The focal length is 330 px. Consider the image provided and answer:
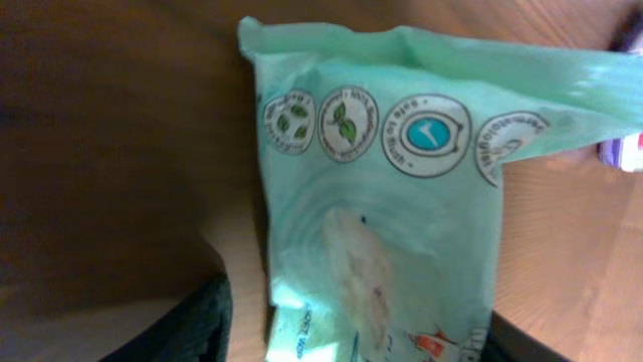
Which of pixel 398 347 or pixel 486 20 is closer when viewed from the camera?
pixel 398 347

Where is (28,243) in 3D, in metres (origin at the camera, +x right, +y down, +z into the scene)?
(-0.061, 0.014, 0.068)

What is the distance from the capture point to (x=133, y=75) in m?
0.074

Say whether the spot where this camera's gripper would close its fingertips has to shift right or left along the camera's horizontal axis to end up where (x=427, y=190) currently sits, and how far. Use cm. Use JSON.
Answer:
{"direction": "right", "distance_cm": 2.1}

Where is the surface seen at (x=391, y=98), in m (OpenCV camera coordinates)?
(0.015, -0.016, 0.066)

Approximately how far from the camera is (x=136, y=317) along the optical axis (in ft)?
0.279

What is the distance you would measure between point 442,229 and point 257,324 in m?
0.077

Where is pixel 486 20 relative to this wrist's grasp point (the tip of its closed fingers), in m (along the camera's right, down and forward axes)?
(0.086, -0.116, 0.070)

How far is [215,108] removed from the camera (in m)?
0.087

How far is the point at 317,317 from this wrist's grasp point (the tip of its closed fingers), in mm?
7

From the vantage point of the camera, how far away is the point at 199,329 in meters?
0.067

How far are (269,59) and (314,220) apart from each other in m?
0.043

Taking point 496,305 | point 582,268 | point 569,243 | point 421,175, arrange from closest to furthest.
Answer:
point 421,175, point 496,305, point 569,243, point 582,268

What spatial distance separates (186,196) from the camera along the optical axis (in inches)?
3.43

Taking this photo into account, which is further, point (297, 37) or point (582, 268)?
point (582, 268)

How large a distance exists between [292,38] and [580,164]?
1.206ft

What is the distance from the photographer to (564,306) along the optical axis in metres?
0.420

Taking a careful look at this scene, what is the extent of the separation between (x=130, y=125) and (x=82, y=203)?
0.020 m

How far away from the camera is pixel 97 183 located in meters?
0.074

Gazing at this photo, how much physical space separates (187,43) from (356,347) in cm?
9.0

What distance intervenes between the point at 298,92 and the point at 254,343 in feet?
0.279

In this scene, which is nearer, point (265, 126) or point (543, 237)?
point (265, 126)

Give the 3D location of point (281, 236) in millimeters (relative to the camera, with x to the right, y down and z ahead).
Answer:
(-10, 16, 93)

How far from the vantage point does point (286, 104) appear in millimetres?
84

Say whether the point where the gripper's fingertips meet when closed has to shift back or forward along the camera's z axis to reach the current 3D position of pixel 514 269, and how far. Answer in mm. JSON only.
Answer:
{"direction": "forward", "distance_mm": 172}

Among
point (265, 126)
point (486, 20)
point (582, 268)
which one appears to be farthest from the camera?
point (582, 268)

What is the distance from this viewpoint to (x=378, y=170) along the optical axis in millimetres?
67
